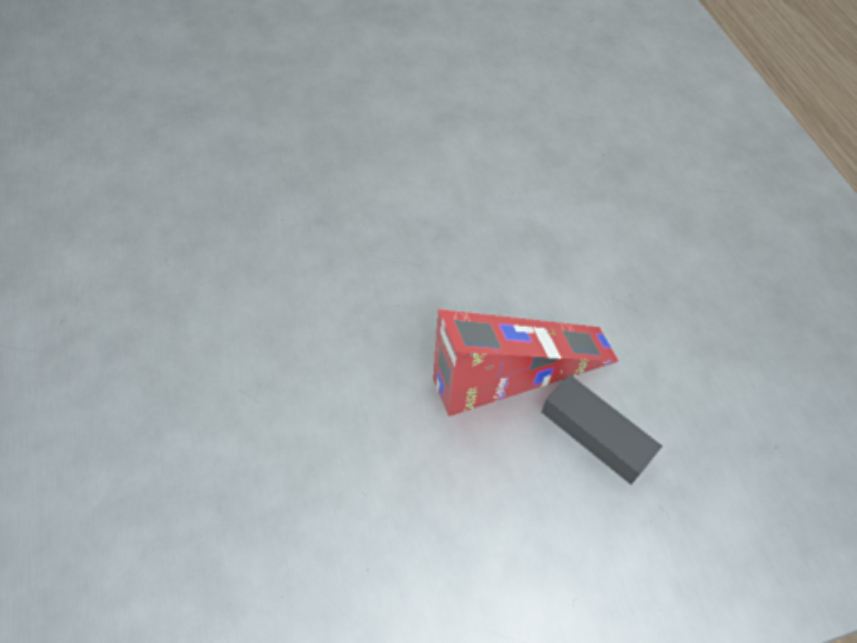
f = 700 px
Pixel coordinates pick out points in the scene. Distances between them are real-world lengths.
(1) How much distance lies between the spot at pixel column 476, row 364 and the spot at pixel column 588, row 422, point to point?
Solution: 0.118 m
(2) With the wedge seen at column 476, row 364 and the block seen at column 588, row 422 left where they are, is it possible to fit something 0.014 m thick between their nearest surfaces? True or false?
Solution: false
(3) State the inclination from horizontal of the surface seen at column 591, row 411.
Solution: 0°
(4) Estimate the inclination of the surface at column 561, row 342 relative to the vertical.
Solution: 56°
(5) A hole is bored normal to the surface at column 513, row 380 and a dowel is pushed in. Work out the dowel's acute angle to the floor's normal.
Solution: 90°
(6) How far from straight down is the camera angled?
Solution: 32°
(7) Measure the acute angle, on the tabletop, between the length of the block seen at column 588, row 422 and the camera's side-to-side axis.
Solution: 43°
